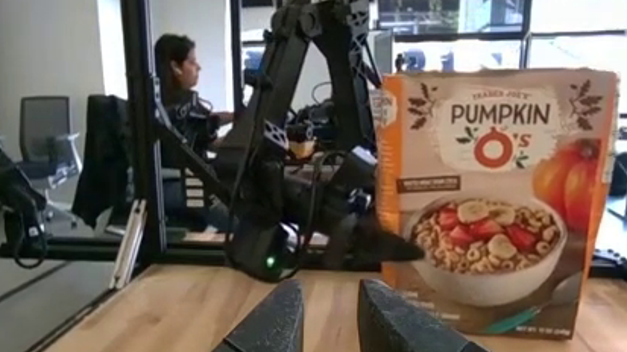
- How far forward along the tool axis does the fruit at pixel x=563, y=176 sit relative to the gripper's fingertips? [cm] No need to be exact. Just the number.
= 37
- How far should you strafe to line up with the fruit at pixel x=563, y=176? [cm] No need to be exact. Just the number. Positive means right.
= +25
